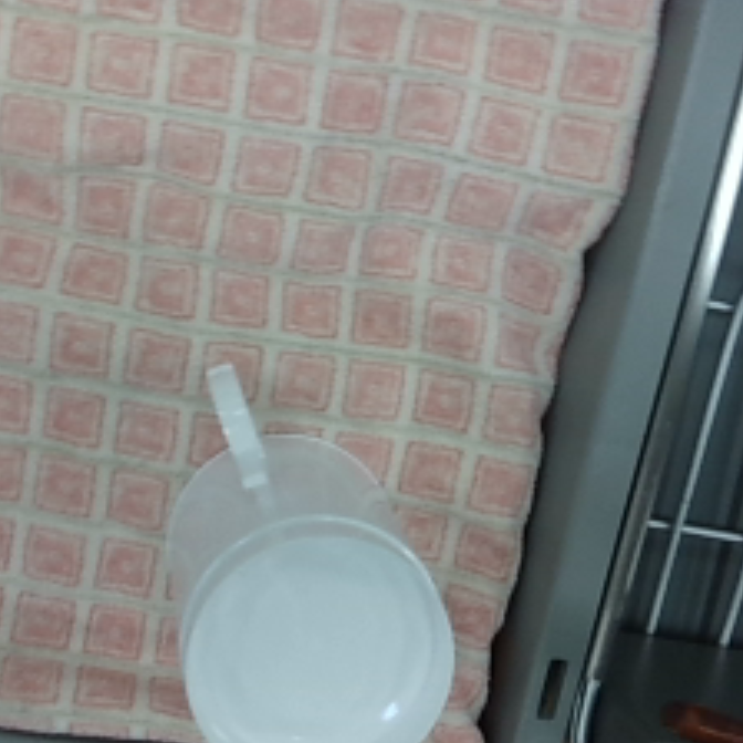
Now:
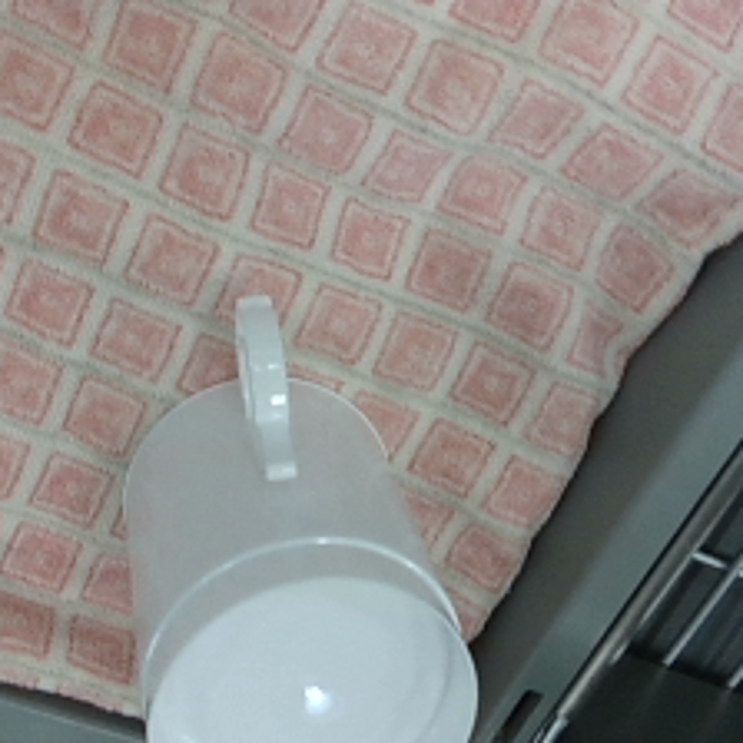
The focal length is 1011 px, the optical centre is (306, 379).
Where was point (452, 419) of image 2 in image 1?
[421, 438]
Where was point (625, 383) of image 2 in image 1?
[561, 377]
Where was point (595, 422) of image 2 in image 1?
[544, 415]
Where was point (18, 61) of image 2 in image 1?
[13, 244]
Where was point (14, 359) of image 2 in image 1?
[58, 469]
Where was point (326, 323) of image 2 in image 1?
[293, 382]
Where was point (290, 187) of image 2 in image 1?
[236, 284]
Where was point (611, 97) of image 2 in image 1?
[460, 152]
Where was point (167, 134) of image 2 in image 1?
[132, 267]
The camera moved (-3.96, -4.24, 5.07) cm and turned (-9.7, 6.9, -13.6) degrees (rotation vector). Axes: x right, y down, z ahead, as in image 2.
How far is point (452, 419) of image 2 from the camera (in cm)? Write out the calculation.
In image 1: (421, 438)
Lens distortion: small
Without the rotation = (421, 438) rotated by (9.7, -6.9, 13.6) degrees = (303, 279)
Shift in x = 303 - 452 = -149 px
Pixels from centre = 303 - 306 = -3 px
Depth = (focal length * move right - pixels from centre * move ahead) / shift = (1011 * (-3.96) - (-3) * 5.07) / (-149) = (-4003.56 - (-15.21)) / (-149) = -3988.35 / (-149) = 26.8 cm
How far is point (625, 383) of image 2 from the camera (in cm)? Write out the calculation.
In image 1: (561, 377)
Lens distortion: small
Without the rotation = (561, 377) rotated by (9.7, -6.9, 13.6) degrees = (451, 253)
Shift in x = 451 - 625 = -174 px
Pixels from centre = 451 - 306 = 145 px
Depth = (focal length * move right - pixels from centre * move ahead) / shift = (1011 * (-3.96) - 145 * 5.07) / (-174) = (-4003.56 - 735.15) / (-174) = -4738.71 / (-174) = 27.2 cm
